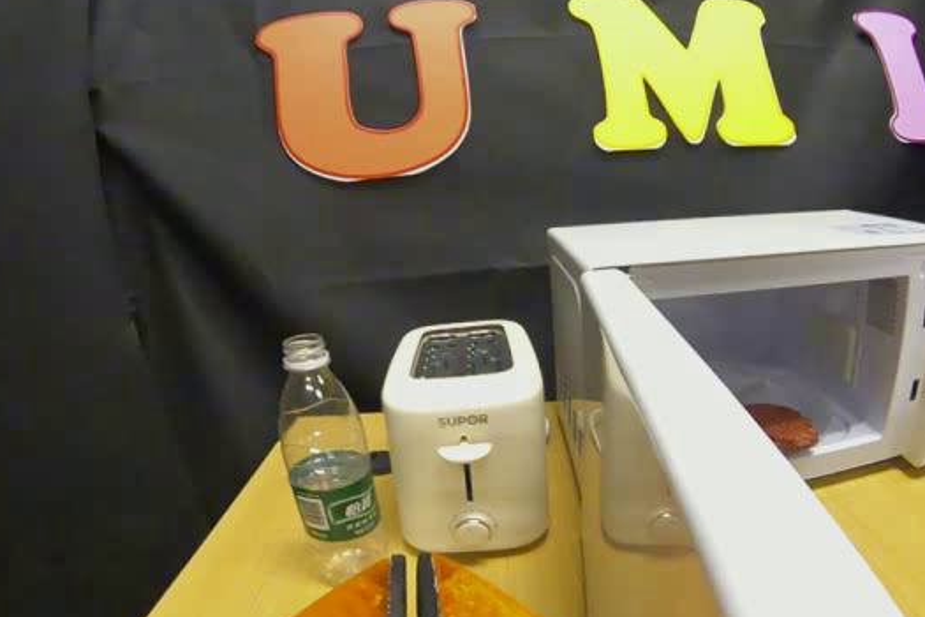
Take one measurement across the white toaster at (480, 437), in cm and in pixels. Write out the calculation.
Real size ≈ 12.1 cm
Opposite edges: (390, 447), (549, 430)
Size in the image = √((549 − 390)² + (447 − 430)²) = 160 px
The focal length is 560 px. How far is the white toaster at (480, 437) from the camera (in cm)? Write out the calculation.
Distance = focal length × real size / size in the image = 560 × 12.1 / 160 = 42.4 cm
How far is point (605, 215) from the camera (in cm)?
79.7
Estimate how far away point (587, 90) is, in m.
0.76
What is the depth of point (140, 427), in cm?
77.1
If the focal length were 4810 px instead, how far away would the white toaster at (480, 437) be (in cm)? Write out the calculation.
Distance = focal length × real size / size in the image = 4810 × 12.1 / 160 = 363.8 cm
